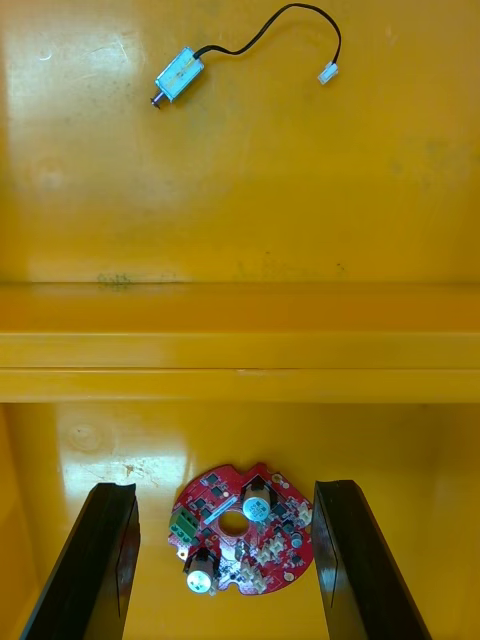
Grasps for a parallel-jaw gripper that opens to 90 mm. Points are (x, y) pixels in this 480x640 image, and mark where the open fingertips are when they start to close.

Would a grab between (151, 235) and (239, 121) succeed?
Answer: No

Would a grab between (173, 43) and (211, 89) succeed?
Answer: Yes

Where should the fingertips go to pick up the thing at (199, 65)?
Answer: [[149, 53], [201, 113]]

